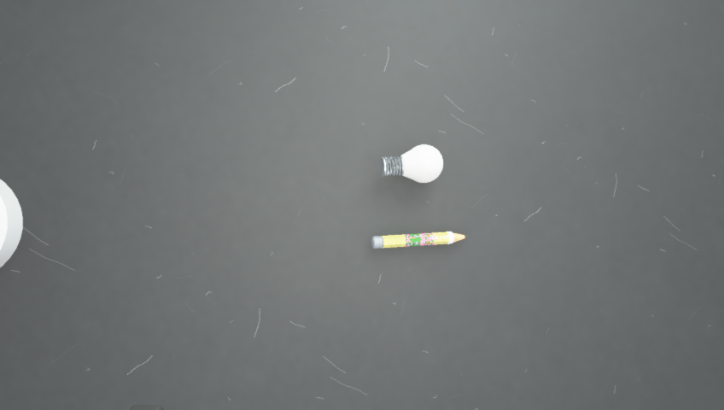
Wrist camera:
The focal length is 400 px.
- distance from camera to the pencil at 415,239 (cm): 35
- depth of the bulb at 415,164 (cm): 34
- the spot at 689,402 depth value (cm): 40
